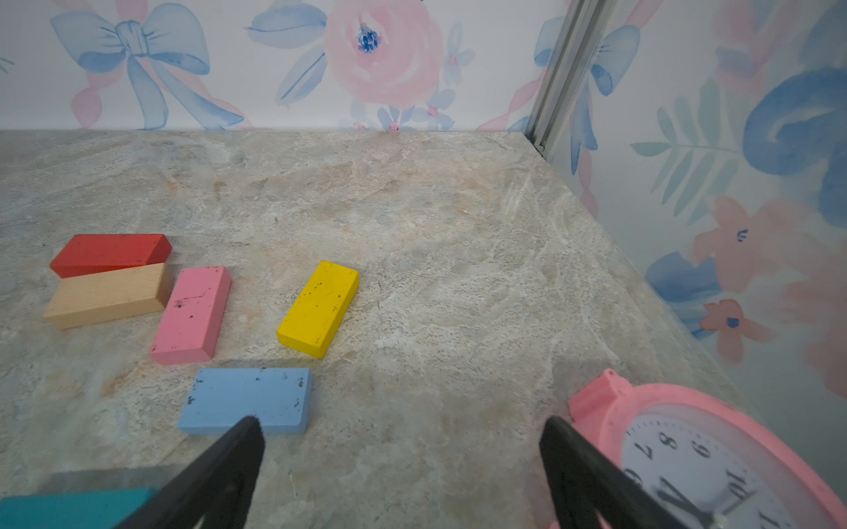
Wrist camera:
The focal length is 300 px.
### Which of the two, the yellow block seen at <307, 329> or the red block seen at <92, 254>, is closer to the fingers of the gripper? Tell me briefly.
It would be the yellow block.

### If we only count the gripper's forward direction, how far is the pink alarm clock from the fingertips? Tell me briefly.
The pink alarm clock: 2.5 centimeters.

### Is the fingertip distance to the teal block seen at <86, 509> shorter than 10 centimeters? (yes/no)
No.

### Sideways distance, fingertips to the pink alarm clock? Tell me briefly.
That's 14.9 centimeters to the right.

